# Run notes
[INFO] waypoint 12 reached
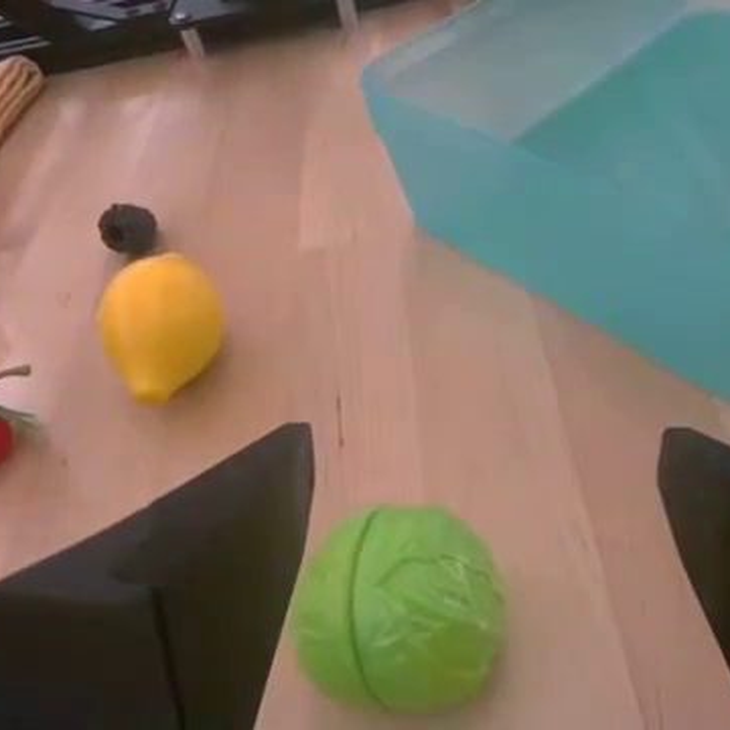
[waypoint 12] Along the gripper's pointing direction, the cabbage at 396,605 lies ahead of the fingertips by 0.02 m.
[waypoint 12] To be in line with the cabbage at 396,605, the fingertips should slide 0.02 m left.
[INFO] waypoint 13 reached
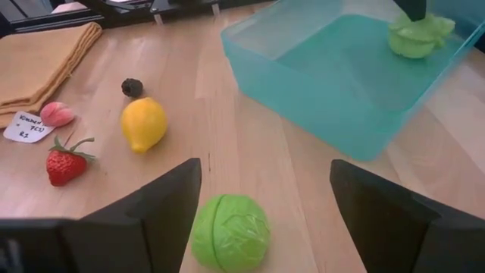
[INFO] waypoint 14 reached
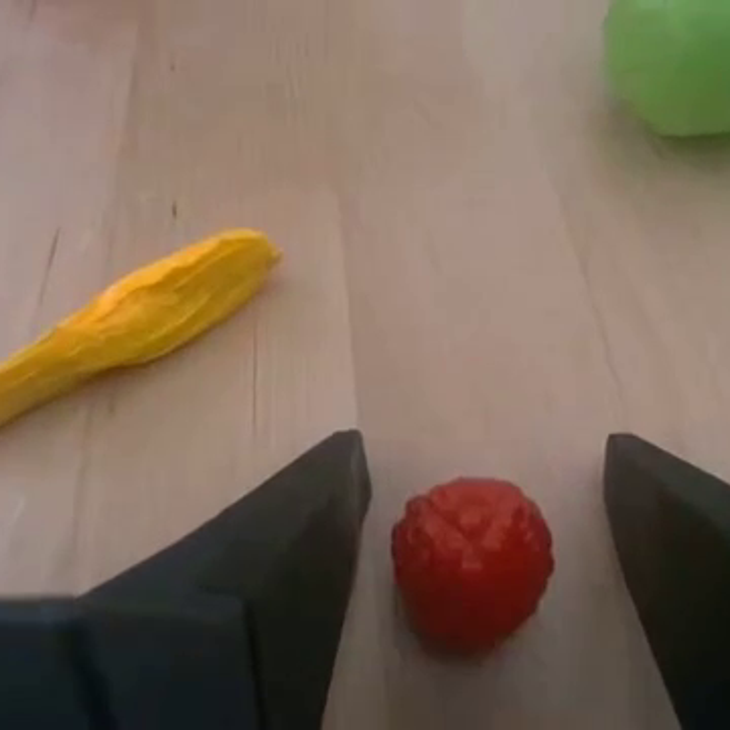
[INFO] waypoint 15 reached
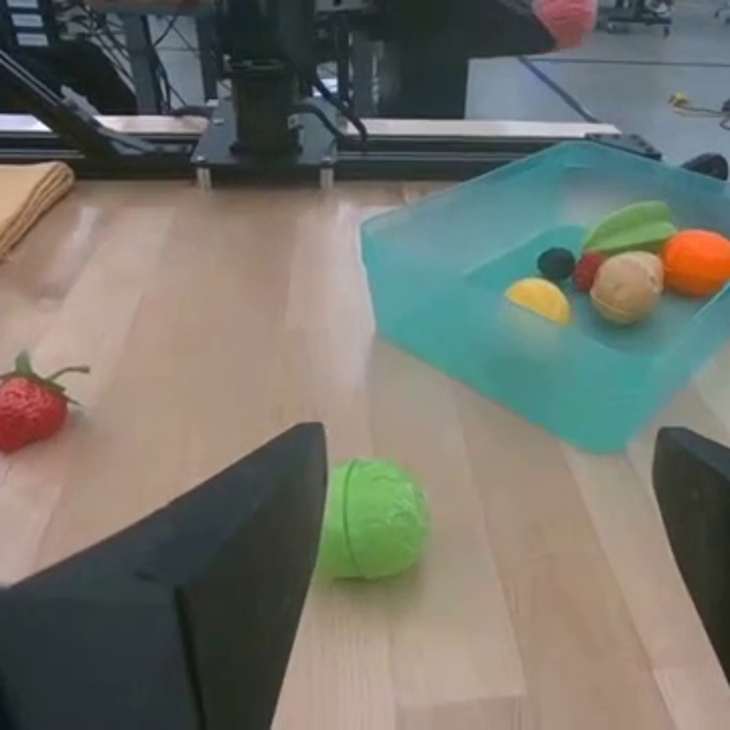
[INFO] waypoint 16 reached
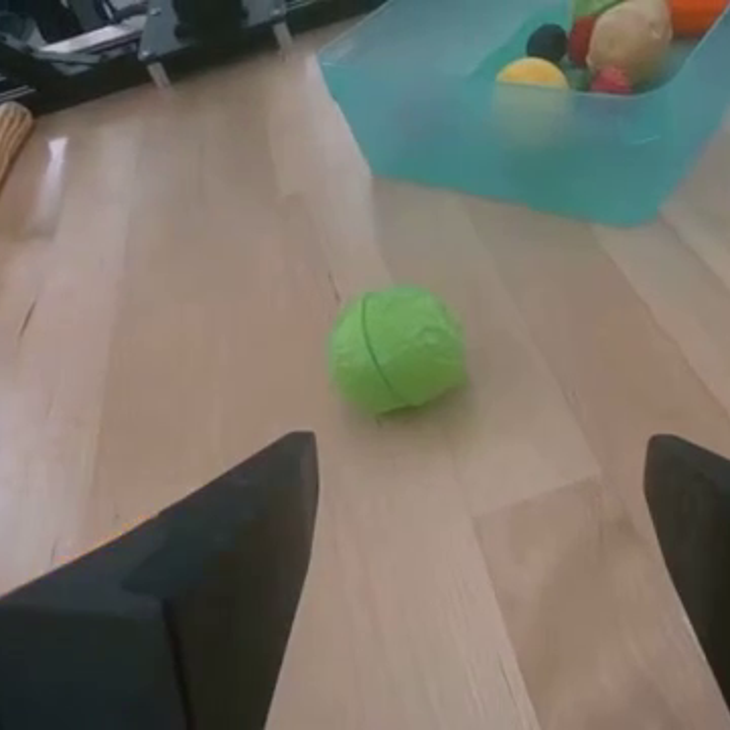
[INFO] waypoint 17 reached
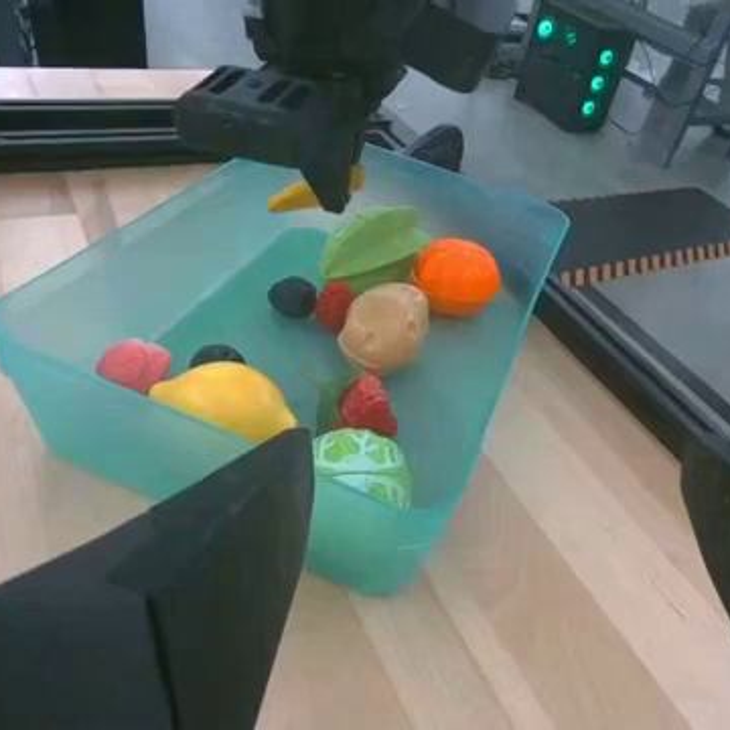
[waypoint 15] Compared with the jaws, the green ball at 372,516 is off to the left.
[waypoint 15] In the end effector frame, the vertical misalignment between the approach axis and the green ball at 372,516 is 0.09 m down.
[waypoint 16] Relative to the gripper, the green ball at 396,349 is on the left.
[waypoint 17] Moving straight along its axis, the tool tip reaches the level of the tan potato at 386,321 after 0.23 m.
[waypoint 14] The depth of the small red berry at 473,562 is 0.09 m.
